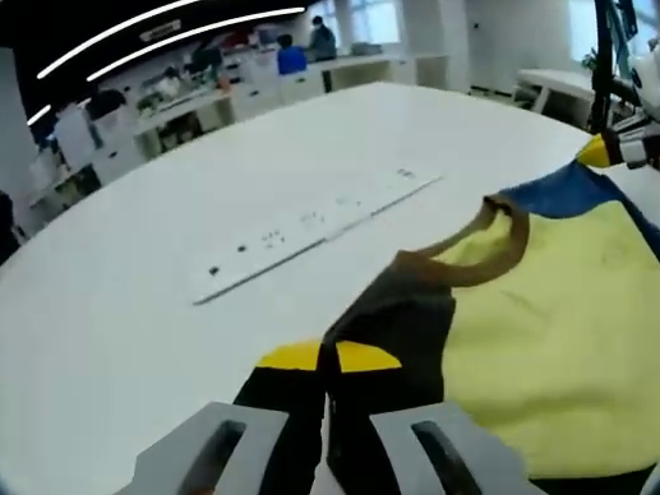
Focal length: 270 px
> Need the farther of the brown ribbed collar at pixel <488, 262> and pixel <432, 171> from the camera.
Pixel <432, 171>, it's more distant.
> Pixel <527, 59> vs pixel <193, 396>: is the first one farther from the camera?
yes
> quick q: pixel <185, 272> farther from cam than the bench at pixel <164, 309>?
yes
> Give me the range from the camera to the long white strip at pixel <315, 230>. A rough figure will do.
Roughly 25 centimeters.
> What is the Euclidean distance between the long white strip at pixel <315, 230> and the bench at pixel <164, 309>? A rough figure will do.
That's roughly 16 centimeters.
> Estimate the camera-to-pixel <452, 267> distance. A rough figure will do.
Roughly 18 centimeters from the viewpoint.
